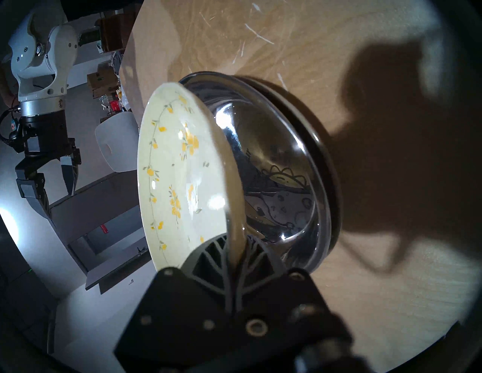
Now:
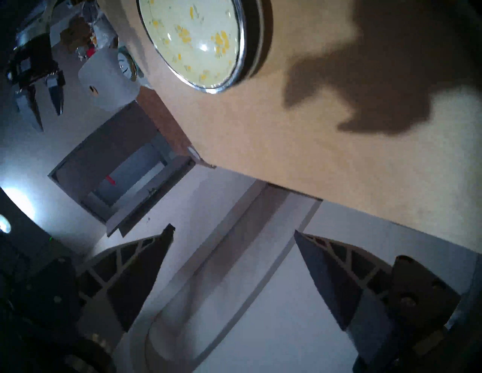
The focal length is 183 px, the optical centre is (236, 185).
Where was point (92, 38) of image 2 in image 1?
[118, 92]
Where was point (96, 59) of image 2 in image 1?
[115, 120]
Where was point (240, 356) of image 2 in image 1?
out of view
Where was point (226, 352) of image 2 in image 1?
out of view
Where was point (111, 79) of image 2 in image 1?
[127, 144]
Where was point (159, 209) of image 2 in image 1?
[144, 272]
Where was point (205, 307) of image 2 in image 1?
out of view
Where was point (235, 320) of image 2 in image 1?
out of view
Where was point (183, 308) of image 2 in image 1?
out of view
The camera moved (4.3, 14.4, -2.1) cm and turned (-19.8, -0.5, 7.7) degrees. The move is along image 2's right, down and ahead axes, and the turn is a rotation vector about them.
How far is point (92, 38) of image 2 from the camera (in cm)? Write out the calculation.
Match in image 1: (118, 92)
Lens distortion: too large to triangulate
Estimated depth ≈ 198.7 cm
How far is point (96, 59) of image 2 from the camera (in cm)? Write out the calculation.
Match in image 1: (115, 120)
Lens distortion: too large to triangulate
Estimated depth ≈ 98.7 cm
